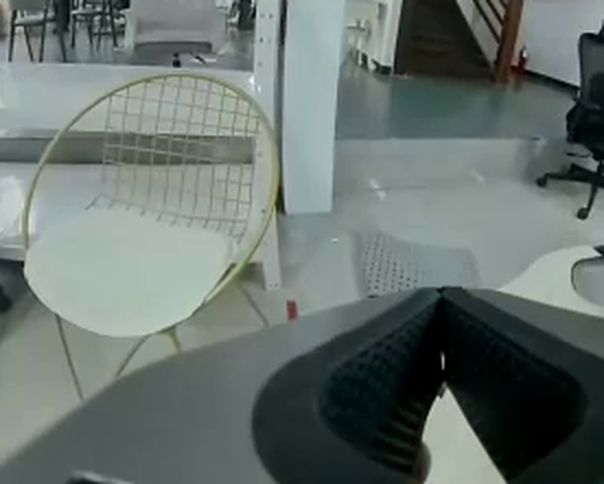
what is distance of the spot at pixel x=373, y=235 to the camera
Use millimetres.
1391 millimetres
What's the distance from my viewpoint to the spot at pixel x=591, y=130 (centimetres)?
125.6 centimetres
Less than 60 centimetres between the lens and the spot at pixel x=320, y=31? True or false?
false
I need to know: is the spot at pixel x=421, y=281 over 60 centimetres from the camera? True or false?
true
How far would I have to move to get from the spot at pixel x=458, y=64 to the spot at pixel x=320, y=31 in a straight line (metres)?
2.940 metres
